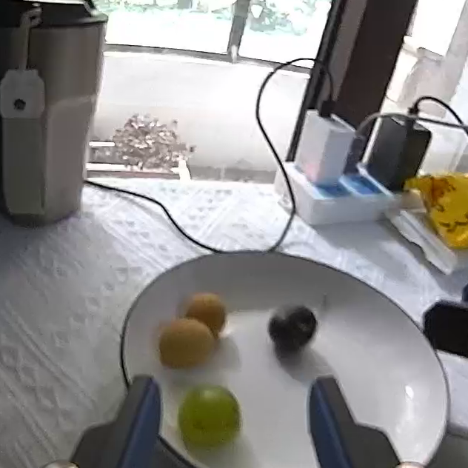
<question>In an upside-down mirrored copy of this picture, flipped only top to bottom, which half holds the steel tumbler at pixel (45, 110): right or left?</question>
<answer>left</answer>
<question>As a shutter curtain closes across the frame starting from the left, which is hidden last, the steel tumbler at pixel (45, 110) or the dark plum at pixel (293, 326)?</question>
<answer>the dark plum</answer>
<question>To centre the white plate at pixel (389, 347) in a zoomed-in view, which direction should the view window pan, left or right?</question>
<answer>right</answer>
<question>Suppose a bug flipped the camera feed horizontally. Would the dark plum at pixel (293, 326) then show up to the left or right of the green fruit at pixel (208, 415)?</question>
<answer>left</answer>
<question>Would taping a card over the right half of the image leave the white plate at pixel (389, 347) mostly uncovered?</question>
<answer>no</answer>
